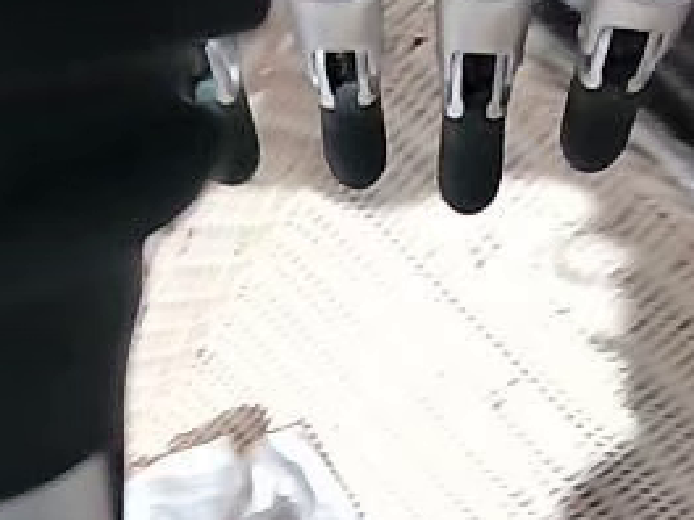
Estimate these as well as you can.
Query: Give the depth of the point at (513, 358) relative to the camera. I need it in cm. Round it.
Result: About 35 centimeters
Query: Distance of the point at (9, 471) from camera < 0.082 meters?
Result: Yes
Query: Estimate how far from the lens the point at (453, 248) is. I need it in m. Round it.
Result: About 0.35 meters
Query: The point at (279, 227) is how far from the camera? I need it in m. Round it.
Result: About 0.39 meters
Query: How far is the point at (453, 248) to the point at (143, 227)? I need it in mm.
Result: About 297 millimeters
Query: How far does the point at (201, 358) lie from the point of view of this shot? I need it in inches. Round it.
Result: About 16 inches
